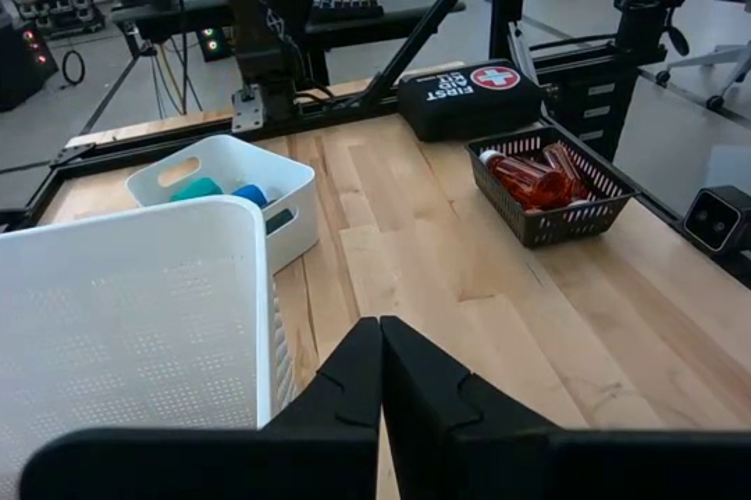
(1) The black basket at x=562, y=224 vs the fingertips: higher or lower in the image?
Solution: Higher.
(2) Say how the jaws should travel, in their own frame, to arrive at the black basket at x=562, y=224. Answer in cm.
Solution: 20.1 centimeters to the right, 6.4 centimeters down and 31.5 centimeters forward.
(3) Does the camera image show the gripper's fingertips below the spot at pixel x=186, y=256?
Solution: Yes.
